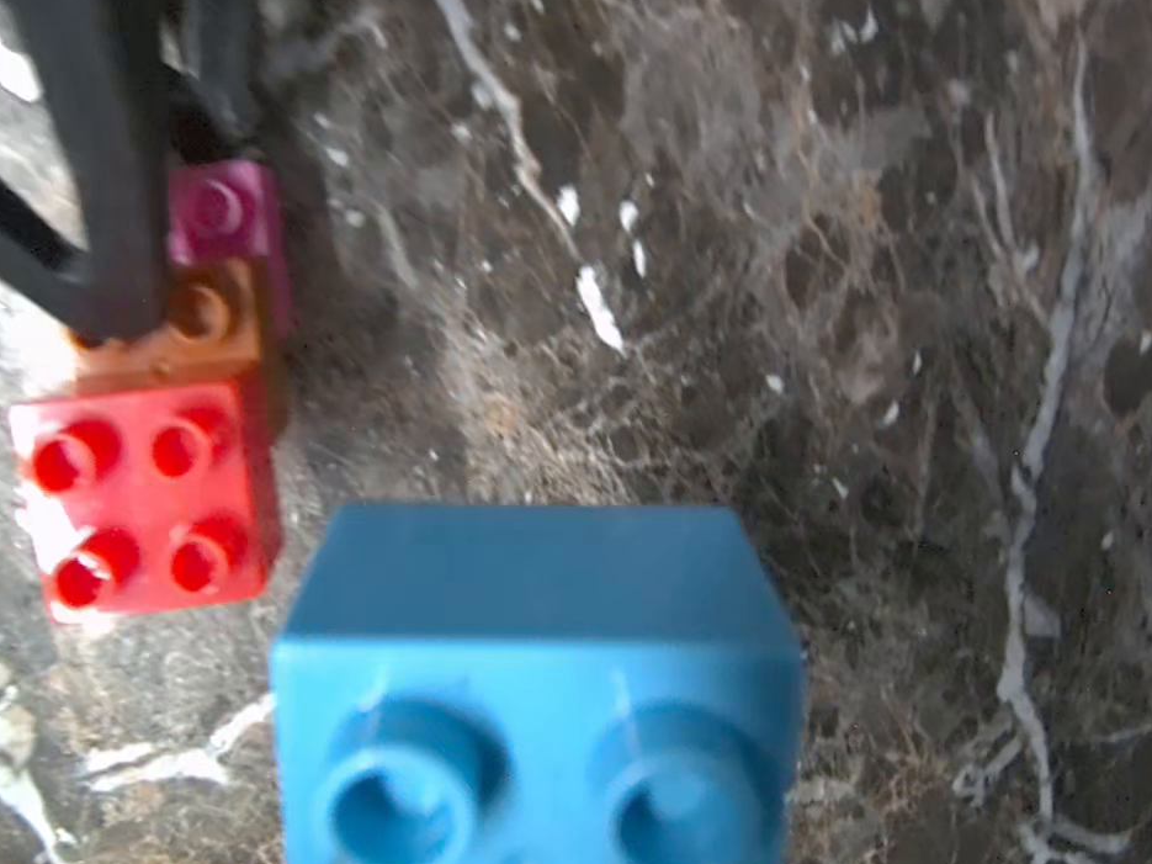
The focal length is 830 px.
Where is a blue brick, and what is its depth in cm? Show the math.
Pixel: (536, 673)
Edge pixels: (282, 791), (786, 791)
Span in the image = 786 − 282 = 504 px
Actual span ≈ 3.2 cm
Depth = focal length × actual span / span in the image = 830 × 3.2 / 504 = 5.3 cm
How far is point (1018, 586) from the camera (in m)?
0.20
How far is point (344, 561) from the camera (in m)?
0.06
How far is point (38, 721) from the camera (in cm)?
18.4
